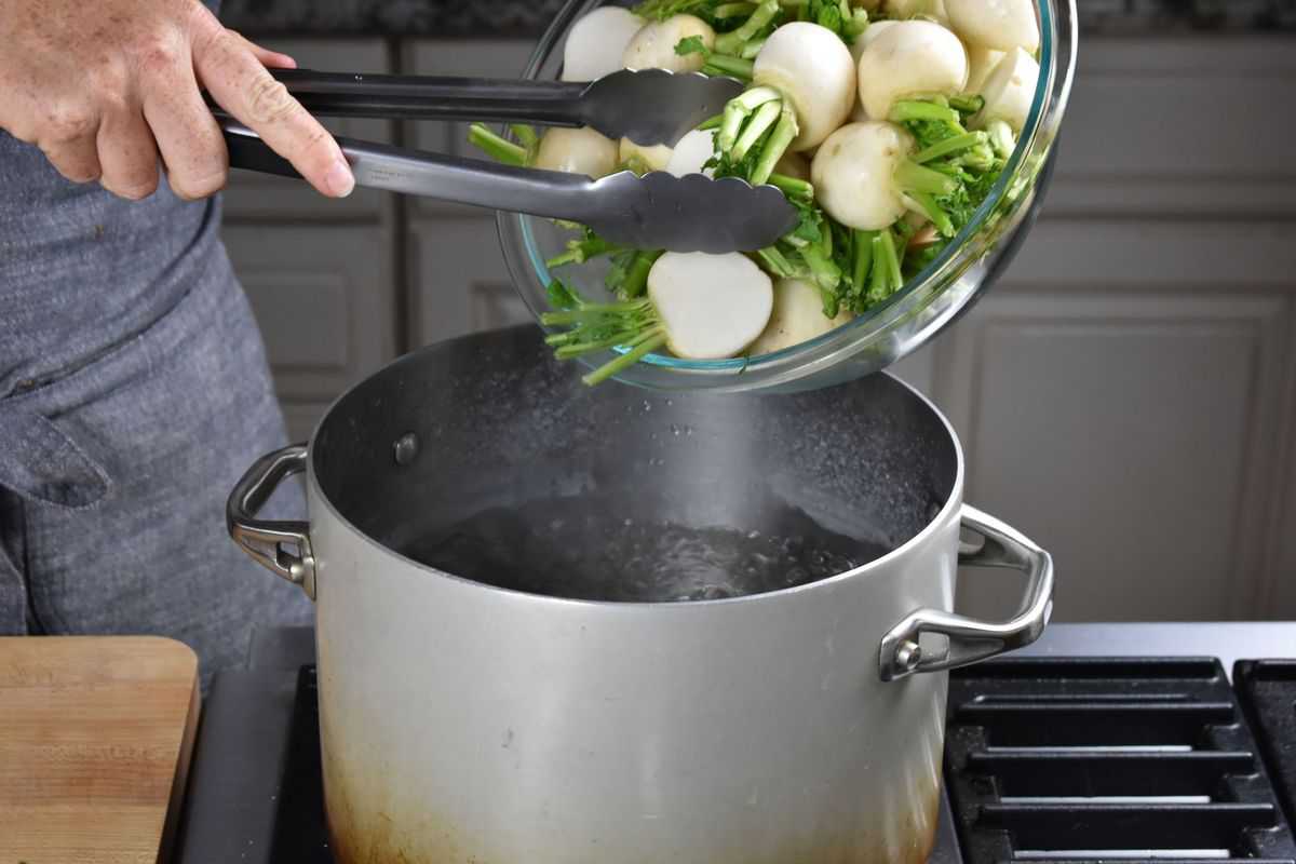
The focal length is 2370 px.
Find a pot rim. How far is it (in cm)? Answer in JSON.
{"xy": [617, 604], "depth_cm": 80.3}
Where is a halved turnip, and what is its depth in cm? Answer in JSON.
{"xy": [709, 302], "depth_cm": 99.6}
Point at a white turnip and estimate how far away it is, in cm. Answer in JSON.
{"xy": [909, 65], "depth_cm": 96.4}
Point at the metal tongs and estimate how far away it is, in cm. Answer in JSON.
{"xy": [547, 189], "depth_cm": 90.7}
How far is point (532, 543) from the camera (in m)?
1.085
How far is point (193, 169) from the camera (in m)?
0.968
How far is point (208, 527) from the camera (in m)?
1.316
